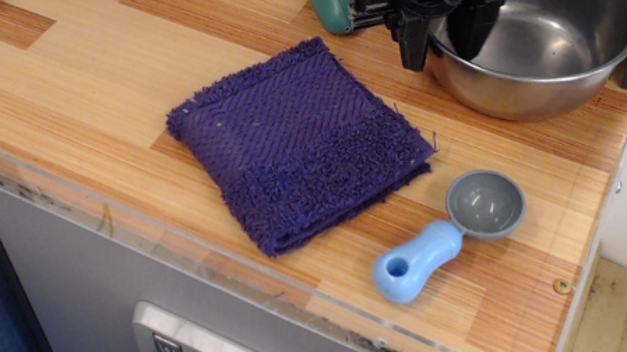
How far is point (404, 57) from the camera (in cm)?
44.4
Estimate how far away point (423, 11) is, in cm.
41.9
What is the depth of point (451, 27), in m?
0.470
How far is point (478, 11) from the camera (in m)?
0.424
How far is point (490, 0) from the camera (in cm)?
42.1
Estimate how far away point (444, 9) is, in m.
0.431
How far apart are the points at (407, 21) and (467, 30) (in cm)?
4.6
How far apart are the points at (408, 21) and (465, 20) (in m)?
0.044
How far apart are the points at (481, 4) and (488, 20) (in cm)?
1.3
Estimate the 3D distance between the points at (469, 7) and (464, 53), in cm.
3.3
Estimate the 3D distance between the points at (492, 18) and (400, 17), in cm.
4.9
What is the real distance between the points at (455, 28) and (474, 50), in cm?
1.9
